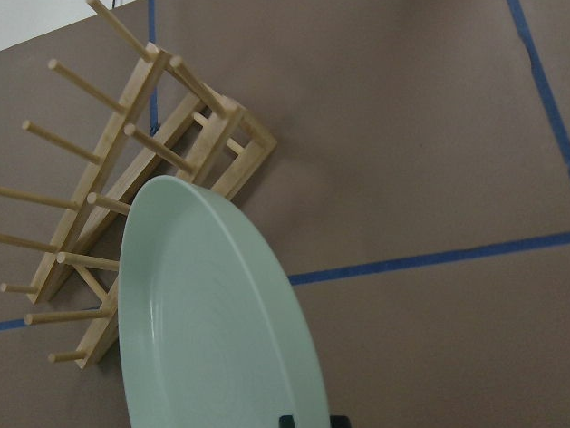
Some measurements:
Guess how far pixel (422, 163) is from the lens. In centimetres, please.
About 38.5 cm.
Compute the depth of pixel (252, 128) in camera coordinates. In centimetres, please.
Depth: 39.0 cm.
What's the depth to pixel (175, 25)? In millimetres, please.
Estimated at 522 mm.
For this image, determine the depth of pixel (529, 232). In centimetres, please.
Close to 34.4 cm.
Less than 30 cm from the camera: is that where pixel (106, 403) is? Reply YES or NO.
NO
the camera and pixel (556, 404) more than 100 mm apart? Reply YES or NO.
YES
